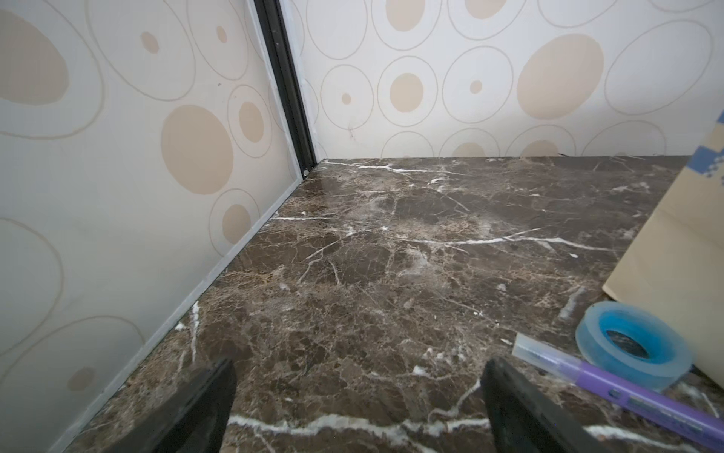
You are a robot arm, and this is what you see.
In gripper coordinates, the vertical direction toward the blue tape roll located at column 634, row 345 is down.
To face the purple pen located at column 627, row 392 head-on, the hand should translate 16 cm to the right and 6 cm down.
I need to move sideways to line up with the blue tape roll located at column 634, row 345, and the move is 19 cm to the right.
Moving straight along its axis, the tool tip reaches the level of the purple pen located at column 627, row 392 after 3 cm.
